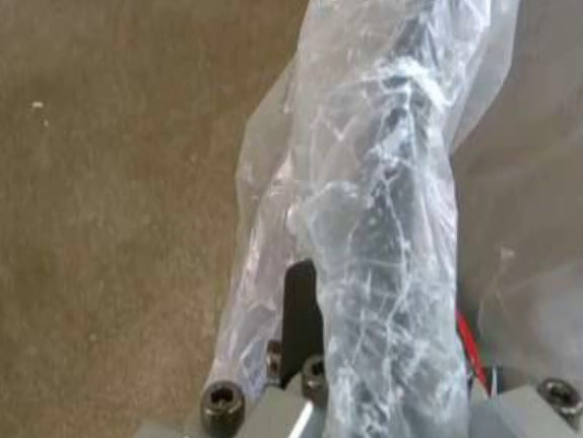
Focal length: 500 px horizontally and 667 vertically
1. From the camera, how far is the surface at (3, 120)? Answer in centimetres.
Somewhere near 62.2 centimetres.
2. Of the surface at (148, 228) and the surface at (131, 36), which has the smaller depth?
The nearer one is the surface at (148, 228).
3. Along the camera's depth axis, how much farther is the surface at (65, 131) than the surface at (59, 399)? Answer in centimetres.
About 13.7 centimetres.
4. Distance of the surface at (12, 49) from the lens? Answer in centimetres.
Depth: 67.3 centimetres.
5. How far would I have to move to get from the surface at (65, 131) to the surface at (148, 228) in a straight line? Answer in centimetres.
I get 15.0 centimetres.
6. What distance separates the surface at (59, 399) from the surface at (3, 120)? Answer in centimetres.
It comes to 28.7 centimetres.
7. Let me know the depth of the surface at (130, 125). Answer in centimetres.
Approximately 64.5 centimetres.
